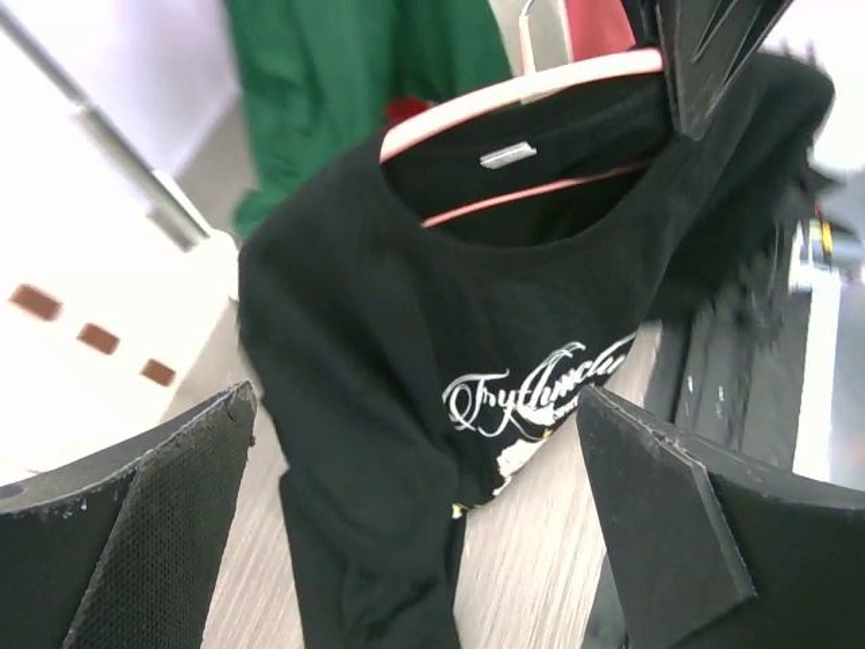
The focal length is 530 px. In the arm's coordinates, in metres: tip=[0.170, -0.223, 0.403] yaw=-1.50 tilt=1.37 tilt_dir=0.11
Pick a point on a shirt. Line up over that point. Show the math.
Shirt: pixel (392, 325)
Where the gripper would land: (508, 543)
Error right in the image ≈ -0.055 m
Error up in the image ≈ 0.114 m
Image right, in the arm's axes = (cos(yaw), sin(yaw)) = (cos(-1.50), sin(-1.50)) = (0.071, -0.997)
Image up, in the arm's axes = (-sin(yaw), cos(yaw)) = (0.997, 0.071)
Move = error right × image right + error up × image up = -0.055 × (0.071, -0.997) + 0.114 × (0.997, 0.071) = (0.110, 0.063) m
New position = tip + move = (0.170, -0.223) + (0.110, 0.063) = (0.280, -0.160) m
Distance to move = √(0.110² + 0.063²) = 0.127 m
Lined up before moving (within 0.02 m)? 0.127 ≥ 0.02, so no
